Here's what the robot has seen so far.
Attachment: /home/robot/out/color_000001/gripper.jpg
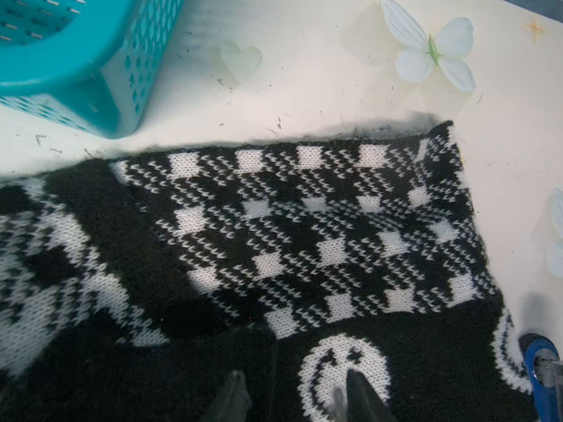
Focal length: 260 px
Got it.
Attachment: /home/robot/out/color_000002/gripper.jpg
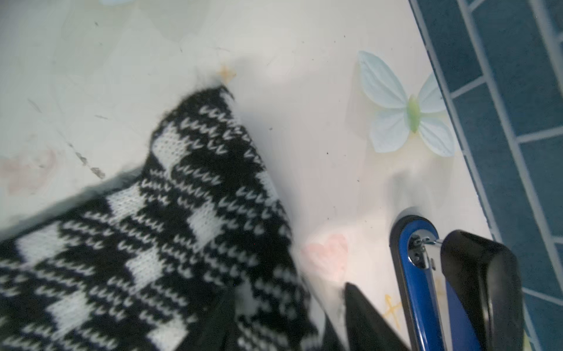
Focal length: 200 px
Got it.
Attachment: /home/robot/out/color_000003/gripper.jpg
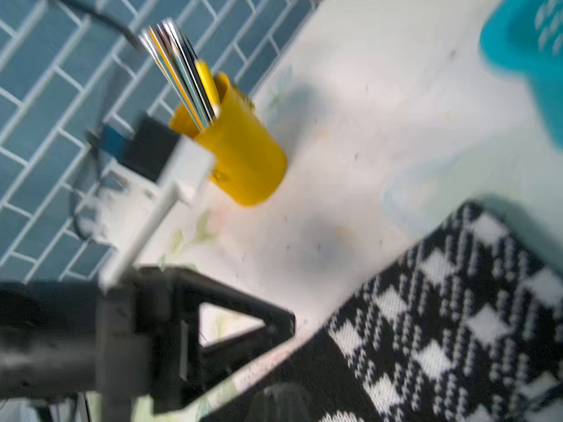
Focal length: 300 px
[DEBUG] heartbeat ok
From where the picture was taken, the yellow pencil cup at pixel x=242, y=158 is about 32 cm away.
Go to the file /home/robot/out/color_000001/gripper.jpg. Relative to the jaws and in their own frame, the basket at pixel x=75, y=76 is 7 cm to the left, 9 cm up and 3 cm forward.
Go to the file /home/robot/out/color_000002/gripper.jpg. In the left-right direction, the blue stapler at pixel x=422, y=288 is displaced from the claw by 11 cm to the right.
